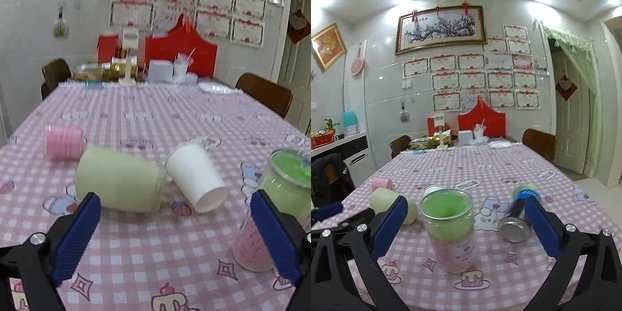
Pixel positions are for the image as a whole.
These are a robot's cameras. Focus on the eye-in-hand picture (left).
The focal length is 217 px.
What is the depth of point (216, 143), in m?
0.497
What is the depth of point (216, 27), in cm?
133.7
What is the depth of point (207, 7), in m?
1.258
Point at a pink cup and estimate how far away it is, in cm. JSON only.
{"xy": [64, 143], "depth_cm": 33.7}
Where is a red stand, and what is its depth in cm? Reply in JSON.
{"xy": [199, 57], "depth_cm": 120.7}
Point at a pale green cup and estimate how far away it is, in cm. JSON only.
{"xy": [119, 183], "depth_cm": 24.5}
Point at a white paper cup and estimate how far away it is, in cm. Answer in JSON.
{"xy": [196, 176], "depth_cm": 29.0}
